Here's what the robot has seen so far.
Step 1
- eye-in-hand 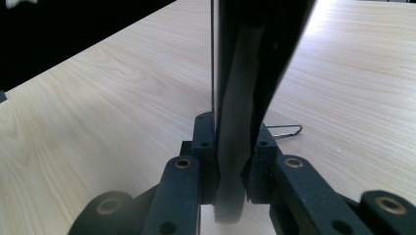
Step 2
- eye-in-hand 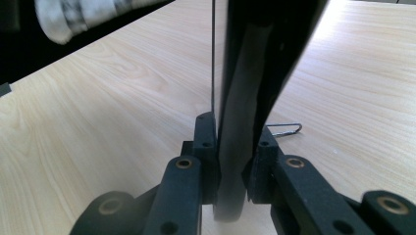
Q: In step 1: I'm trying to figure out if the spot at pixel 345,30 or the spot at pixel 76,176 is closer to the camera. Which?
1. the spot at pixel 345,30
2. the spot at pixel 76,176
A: 2. the spot at pixel 76,176
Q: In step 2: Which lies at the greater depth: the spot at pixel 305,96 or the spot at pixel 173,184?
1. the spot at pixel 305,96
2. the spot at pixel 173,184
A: 1. the spot at pixel 305,96
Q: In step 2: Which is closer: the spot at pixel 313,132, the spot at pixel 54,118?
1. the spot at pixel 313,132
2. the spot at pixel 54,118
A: 1. the spot at pixel 313,132
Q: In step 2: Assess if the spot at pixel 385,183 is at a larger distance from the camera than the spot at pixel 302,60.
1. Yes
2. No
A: 2. No
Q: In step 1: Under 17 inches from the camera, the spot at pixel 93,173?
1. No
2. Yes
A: 2. Yes
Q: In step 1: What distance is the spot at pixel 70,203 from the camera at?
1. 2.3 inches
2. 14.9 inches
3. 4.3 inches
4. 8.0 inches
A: 4. 8.0 inches
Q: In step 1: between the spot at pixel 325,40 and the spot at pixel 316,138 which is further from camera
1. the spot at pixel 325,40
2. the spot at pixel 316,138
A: 1. the spot at pixel 325,40
